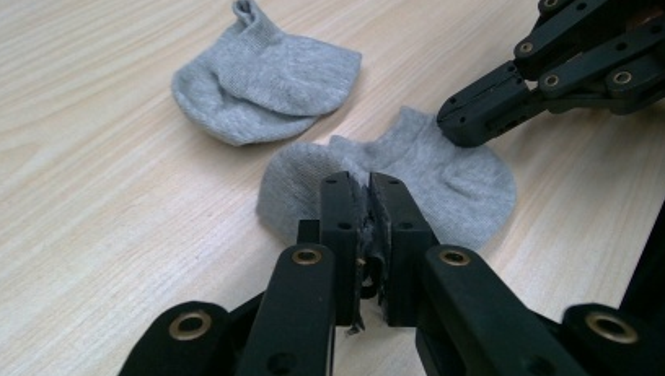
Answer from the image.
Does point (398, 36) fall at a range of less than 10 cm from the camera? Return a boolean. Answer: false
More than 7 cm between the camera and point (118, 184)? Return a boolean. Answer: true
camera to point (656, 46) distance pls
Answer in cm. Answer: 12.3
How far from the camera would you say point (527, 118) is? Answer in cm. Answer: 15.4
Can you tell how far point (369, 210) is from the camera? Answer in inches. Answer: 3.9
